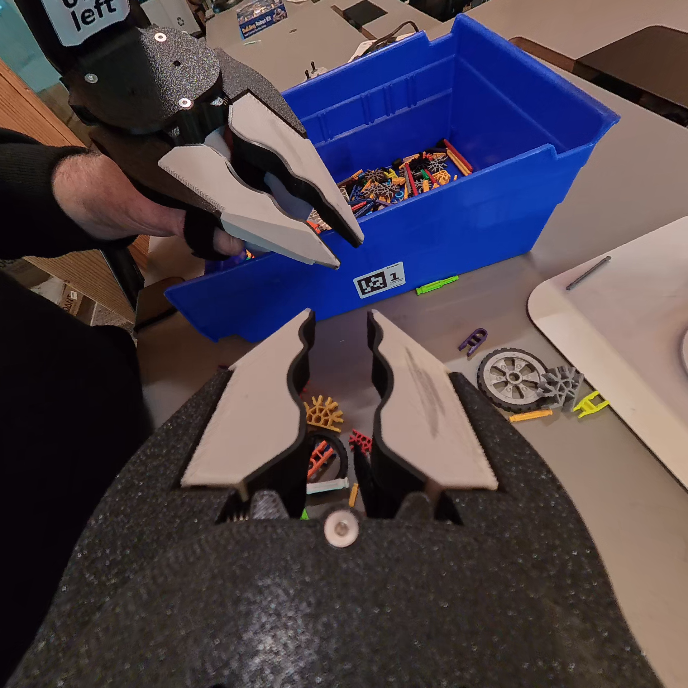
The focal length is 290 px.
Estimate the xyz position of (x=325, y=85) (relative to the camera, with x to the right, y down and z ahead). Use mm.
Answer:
(-18, -250, 279)

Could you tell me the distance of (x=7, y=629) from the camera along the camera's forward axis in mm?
157

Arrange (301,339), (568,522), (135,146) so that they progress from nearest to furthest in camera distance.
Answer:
(568,522) → (301,339) → (135,146)

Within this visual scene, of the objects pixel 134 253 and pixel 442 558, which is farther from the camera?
pixel 134 253

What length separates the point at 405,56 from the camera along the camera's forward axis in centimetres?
27.1

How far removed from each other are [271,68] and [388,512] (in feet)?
4.49

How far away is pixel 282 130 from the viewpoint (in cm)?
15.9

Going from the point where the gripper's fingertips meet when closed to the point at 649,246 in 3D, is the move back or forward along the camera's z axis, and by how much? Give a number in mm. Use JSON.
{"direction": "forward", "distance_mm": 65}

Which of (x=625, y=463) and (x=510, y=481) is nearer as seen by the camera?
(x=510, y=481)

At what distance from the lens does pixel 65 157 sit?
0.21 m

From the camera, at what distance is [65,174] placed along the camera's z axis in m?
0.20

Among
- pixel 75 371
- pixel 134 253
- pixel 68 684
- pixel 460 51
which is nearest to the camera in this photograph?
pixel 68 684

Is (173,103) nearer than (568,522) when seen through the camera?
No

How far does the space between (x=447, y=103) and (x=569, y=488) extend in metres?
0.37

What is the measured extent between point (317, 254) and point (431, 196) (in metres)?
0.08

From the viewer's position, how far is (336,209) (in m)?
0.16

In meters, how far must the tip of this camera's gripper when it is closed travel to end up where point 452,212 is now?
0.10

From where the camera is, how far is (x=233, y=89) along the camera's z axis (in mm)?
159

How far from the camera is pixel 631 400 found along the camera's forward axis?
17.6 centimetres

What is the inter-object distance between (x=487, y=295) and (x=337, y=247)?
13.5cm

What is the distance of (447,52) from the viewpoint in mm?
274

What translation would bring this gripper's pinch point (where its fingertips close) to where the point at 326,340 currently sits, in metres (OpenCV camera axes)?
(-0.016, 0.012, 0.107)

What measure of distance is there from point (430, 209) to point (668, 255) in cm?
18.8

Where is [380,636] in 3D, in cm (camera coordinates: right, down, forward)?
(0.5, 4.0, 4.0)

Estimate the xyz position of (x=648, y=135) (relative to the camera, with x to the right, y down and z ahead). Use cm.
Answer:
(28.5, -19.5, 27.0)

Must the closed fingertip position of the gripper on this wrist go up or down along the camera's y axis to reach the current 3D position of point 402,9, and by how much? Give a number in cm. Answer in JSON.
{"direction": "up", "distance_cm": 108.3}

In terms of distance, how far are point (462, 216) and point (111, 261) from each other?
15.96 inches
